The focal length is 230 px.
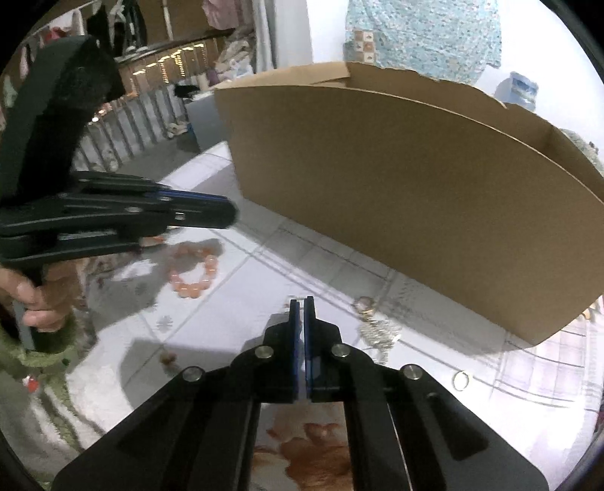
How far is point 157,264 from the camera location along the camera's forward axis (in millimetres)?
179

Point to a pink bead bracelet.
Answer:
(196, 272)

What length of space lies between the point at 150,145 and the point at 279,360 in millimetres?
2661

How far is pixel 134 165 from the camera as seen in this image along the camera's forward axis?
63.89 inches

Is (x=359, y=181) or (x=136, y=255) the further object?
(x=136, y=255)

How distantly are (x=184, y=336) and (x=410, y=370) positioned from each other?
0.136m

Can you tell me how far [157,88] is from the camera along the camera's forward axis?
1612 millimetres

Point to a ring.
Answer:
(461, 379)

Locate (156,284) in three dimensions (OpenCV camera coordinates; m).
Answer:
(-0.119, 0.029, 0.165)

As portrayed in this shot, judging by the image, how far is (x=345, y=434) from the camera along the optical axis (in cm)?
9.0

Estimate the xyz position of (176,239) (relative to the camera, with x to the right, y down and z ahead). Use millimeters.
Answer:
(-116, -10, 197)

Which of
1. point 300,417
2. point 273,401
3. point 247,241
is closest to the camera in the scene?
point 273,401

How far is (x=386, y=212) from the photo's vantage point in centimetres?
12.3

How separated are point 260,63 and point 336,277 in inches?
76.47

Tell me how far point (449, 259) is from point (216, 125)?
160.1cm

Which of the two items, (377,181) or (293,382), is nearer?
(293,382)

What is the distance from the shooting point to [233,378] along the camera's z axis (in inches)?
2.42

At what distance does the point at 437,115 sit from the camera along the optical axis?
0.219ft

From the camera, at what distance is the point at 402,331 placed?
0.123 metres
